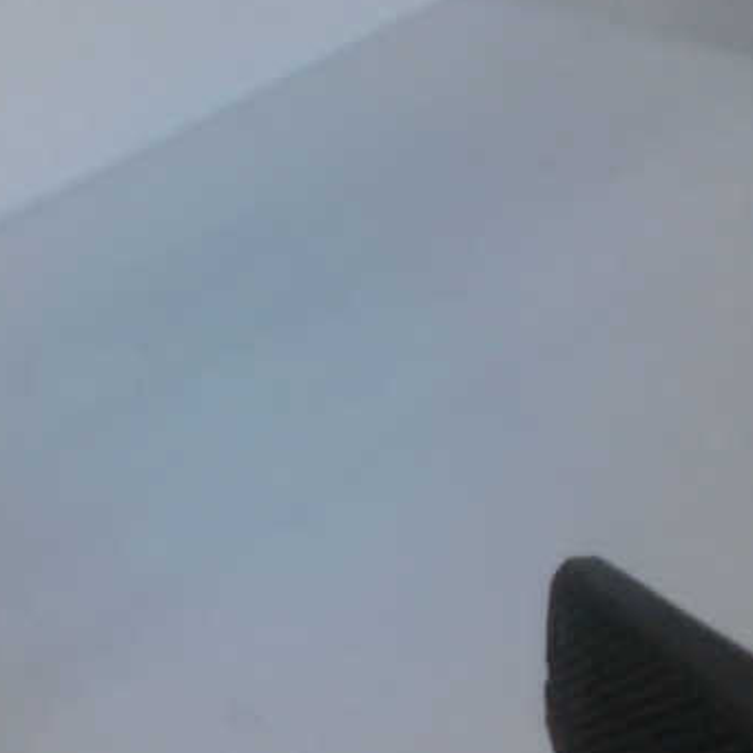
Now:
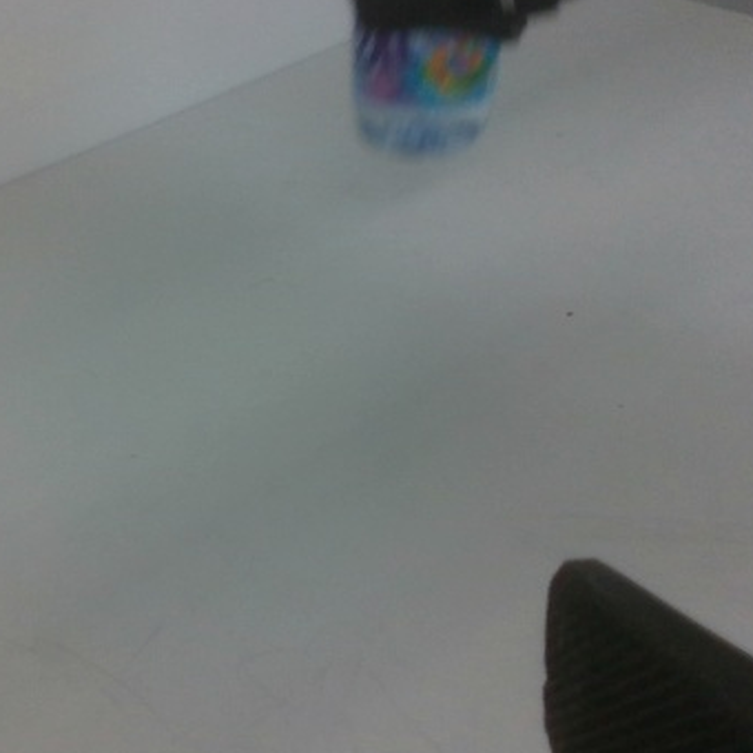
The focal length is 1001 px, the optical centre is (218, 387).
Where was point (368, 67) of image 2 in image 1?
moved
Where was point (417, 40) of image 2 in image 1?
moved
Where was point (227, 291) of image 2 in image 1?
[435, 292]
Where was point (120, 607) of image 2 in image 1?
[341, 697]
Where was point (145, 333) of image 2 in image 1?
[347, 342]
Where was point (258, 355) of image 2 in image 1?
[472, 384]
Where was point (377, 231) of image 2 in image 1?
[606, 221]
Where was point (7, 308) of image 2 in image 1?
[200, 297]
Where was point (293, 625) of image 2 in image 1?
[522, 744]
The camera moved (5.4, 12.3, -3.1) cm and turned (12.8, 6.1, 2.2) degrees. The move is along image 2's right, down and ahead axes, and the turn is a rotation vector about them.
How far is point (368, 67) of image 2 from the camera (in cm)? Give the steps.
Same point in image 1: it moved, so can't triangulate
Depth by eye ≈ 43.9 cm
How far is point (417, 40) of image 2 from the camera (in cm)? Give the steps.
Same point in image 1: it moved, so can't triangulate
Depth by eye ≈ 41.6 cm
